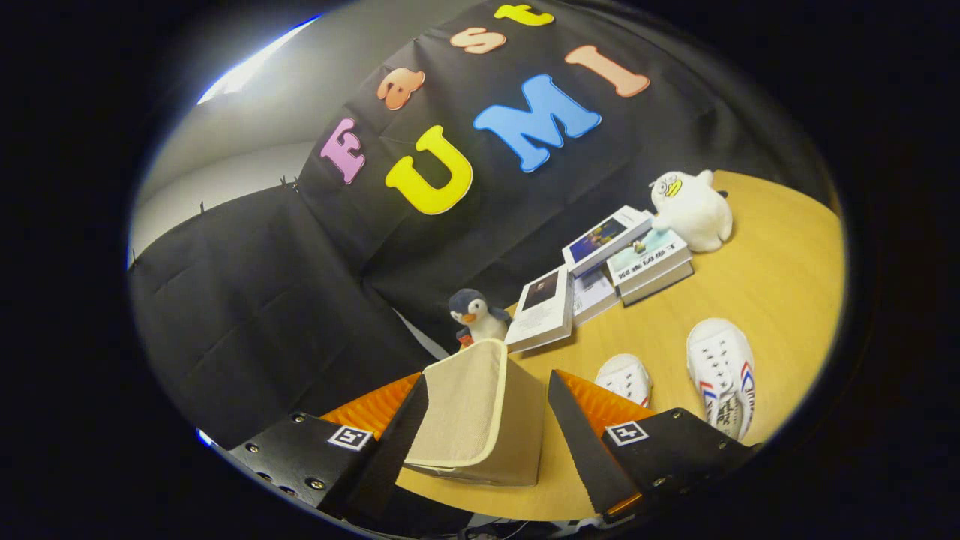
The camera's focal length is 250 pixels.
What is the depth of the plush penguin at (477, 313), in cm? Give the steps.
Physical size ≈ 14.9 cm
Edges: (451, 315), (507, 312)
Size in pixels = √((507 − 451)² + (315 − 312)²) = 56 px
Distance = focal length × physical size / size in pixels = 250 × 14.9 / 56 = 66.5 cm
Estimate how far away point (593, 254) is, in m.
0.527
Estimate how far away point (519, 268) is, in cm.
93.3
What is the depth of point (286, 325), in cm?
73.5
